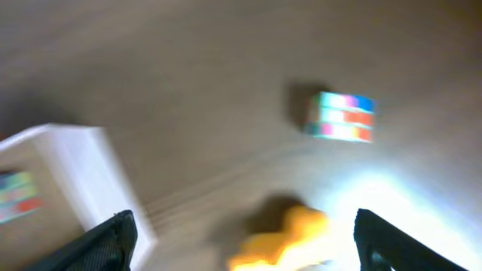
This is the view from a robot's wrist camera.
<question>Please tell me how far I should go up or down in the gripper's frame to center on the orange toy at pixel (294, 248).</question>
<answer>Down 18.0cm.</answer>
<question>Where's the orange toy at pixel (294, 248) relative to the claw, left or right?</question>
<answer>Right.</answer>
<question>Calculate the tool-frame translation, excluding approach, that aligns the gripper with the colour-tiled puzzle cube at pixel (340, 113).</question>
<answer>Right 12.6cm / down 3.2cm.</answer>
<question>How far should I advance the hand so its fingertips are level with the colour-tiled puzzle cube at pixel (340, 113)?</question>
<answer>Roughly 21.9cm.</answer>
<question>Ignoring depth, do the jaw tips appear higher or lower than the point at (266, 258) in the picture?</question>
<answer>Higher.</answer>
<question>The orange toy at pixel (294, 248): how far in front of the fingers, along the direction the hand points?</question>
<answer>Roughly 14.1cm.</answer>
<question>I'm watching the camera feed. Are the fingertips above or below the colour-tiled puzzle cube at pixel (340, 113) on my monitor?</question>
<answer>Below.</answer>
